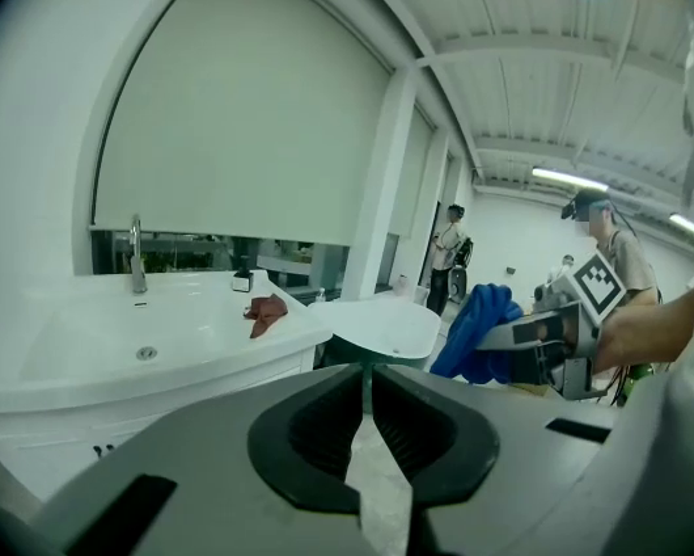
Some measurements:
Operator: Which is nearer to us in this shot, the cloth at pixel (472, 332) or the surface at (275, 129)? Answer in a sentence.
Robot: Measured from the camera, the closer of the cloth at pixel (472, 332) and the surface at (275, 129) is the cloth at pixel (472, 332).
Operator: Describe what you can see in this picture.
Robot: A gripper is in front of white sinks beneath windows with pale roller blinds, while another gripper on the right holds a blue cloth and people stand in the background of a white room.
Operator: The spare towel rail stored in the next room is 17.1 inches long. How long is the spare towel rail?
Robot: 17.1 inches
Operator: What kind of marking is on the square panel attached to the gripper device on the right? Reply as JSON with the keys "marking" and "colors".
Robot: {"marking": "square fiducial-style pattern", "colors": ["black", "white"]}
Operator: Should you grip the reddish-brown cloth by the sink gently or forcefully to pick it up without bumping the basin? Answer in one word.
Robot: Gently
Operator: what depth is the surface at (460, 236) at
Give it in m. Answer in a sentence.
Robot: From where the picture was taken, the surface at (460, 236) is about 2.19 m away.
